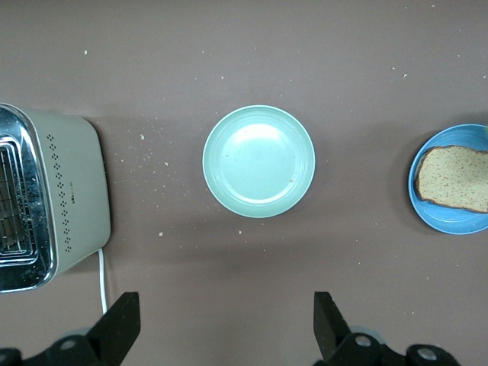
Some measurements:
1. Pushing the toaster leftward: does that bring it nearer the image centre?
no
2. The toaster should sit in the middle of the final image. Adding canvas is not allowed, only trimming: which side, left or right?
right
